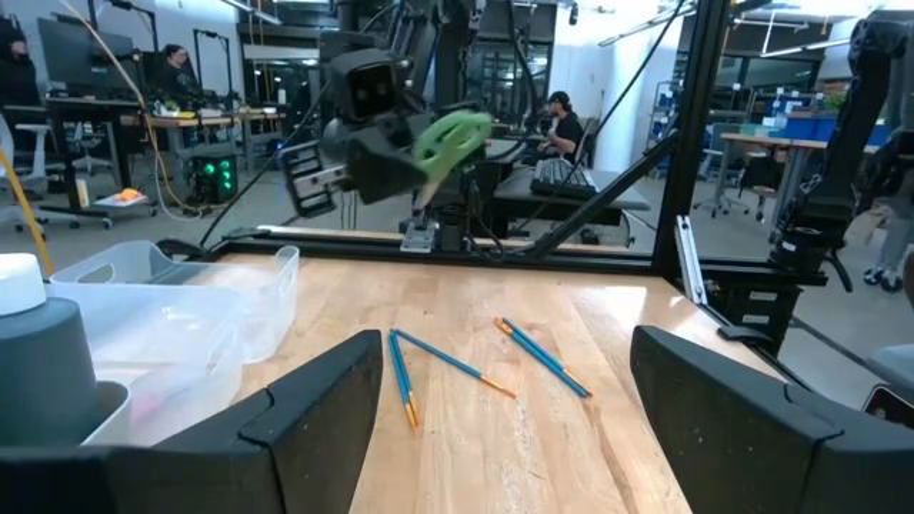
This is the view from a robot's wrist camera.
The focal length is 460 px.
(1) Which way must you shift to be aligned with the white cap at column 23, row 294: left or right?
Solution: left
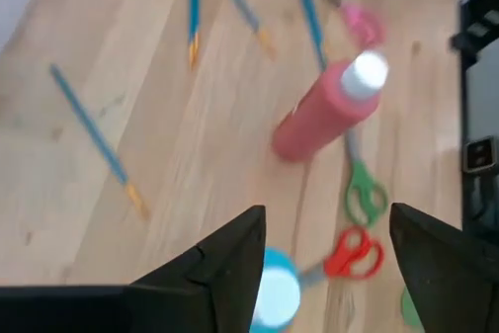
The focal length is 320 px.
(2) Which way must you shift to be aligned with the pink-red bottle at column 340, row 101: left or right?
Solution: right
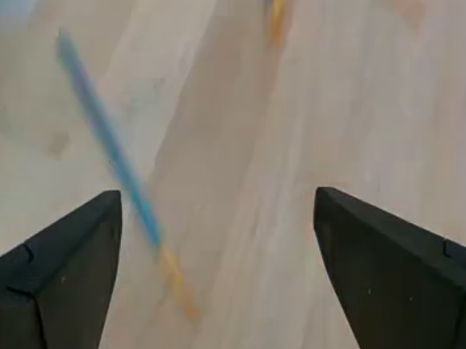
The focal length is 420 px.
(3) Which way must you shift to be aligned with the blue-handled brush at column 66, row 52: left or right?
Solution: left
